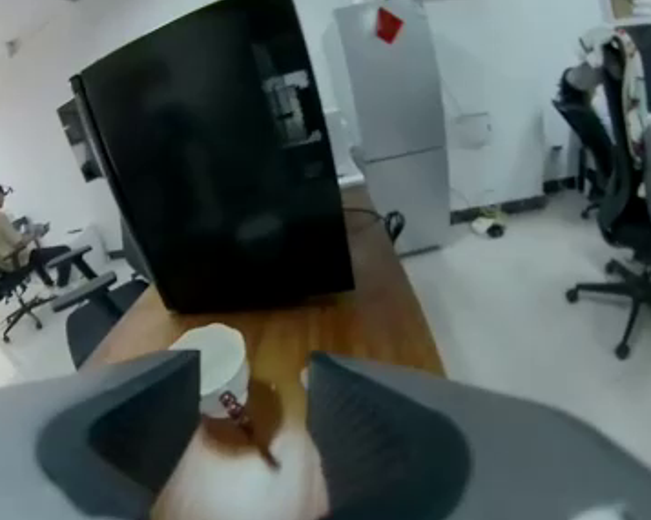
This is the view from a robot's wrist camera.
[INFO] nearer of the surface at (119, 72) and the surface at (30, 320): the surface at (119, 72)
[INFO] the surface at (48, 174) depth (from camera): 185 cm
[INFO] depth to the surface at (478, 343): 120 cm
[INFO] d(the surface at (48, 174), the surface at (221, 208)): 323 cm
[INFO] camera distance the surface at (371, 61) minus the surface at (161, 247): 79 cm
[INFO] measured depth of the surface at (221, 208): 37 cm
